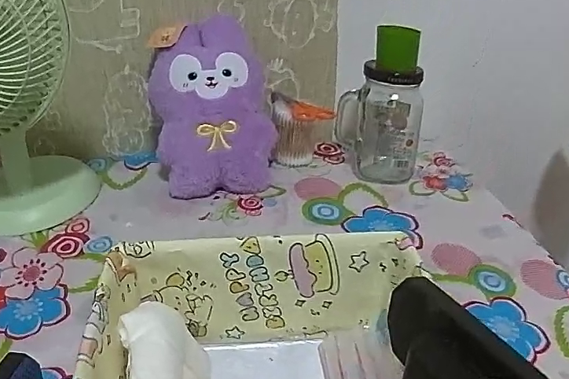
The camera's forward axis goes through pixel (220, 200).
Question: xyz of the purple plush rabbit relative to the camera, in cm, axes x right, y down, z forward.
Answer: (-1.7, -11.4, 52.6)

